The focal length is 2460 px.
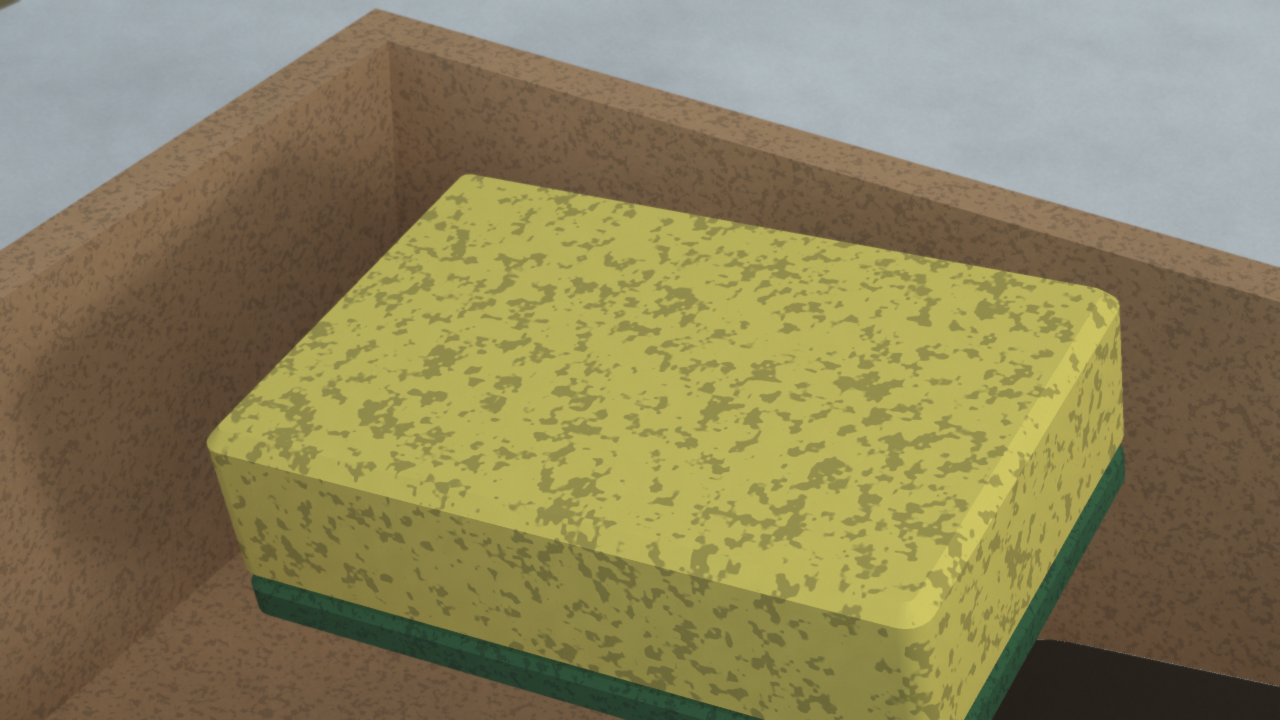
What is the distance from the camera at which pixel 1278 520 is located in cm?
34.9

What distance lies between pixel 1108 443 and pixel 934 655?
5.4cm

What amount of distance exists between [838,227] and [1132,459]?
0.055 m

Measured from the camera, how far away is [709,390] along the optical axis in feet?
0.963

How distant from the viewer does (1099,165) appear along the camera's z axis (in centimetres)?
51.5

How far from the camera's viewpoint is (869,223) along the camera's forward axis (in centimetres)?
36.1

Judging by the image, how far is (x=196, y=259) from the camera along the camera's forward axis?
364 millimetres

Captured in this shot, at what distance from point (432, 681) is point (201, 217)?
3.08 inches

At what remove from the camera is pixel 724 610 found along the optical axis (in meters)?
0.272

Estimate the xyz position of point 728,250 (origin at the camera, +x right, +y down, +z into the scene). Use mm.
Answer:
(11, -14, 316)

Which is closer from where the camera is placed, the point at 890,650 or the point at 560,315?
the point at 890,650

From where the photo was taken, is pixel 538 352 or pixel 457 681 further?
pixel 457 681

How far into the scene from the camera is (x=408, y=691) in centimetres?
37.2

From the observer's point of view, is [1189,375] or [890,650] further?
[1189,375]

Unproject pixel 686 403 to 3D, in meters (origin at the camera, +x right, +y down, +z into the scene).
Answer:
(0.006, 0.005, 0.292)

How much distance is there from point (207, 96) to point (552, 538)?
0.280m

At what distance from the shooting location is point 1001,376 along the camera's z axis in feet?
0.944

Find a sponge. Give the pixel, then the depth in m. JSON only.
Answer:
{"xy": [682, 462], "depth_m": 0.283}
